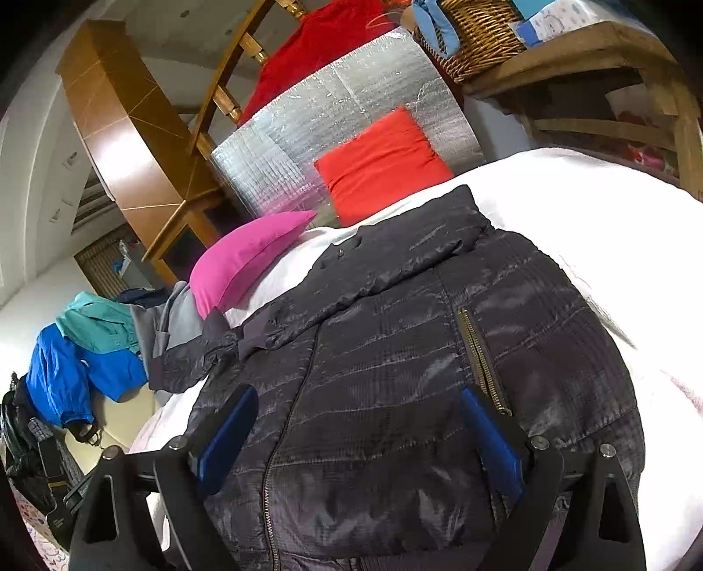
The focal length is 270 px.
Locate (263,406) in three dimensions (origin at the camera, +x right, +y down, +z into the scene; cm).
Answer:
(-10.1, 10.6, 27.0)

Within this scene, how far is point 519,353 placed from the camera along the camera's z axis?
14.7cm

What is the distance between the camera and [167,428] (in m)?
0.45

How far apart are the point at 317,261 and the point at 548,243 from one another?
478 mm

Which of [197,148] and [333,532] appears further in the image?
[197,148]

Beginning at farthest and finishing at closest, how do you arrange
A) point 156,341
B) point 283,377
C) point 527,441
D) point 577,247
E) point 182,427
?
point 156,341
point 182,427
point 283,377
point 577,247
point 527,441

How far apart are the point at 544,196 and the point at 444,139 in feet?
2.18

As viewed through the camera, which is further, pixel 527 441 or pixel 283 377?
pixel 283 377

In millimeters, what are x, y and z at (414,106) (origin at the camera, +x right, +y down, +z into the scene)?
(210, -718, 741)

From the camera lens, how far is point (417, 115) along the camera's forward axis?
29.93 inches

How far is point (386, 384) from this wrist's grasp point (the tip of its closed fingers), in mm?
72

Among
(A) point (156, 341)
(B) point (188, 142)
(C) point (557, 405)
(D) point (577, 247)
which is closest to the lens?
(C) point (557, 405)

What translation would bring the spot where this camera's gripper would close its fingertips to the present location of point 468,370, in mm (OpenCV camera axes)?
(73, 4, 34)

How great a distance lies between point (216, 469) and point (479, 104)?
1160mm

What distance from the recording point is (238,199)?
102.5cm

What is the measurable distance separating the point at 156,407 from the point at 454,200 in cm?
88.8

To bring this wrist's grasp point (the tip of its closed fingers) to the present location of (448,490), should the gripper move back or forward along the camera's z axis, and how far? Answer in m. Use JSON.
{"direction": "back", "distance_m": 0.026}

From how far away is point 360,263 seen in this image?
0.40 m

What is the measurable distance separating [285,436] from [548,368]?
0.649 ft

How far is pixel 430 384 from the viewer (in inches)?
6.80

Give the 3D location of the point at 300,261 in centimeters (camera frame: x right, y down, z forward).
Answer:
(-13.8, -12.1, 65.7)

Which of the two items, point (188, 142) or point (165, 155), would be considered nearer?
point (165, 155)

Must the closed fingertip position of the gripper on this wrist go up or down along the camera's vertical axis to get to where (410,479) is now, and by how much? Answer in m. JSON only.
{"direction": "down", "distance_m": 0.052}

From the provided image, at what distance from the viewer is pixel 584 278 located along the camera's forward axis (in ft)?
0.57

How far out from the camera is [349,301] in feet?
1.08

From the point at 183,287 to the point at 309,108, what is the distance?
31.12 inches

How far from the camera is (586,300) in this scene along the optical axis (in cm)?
16.3
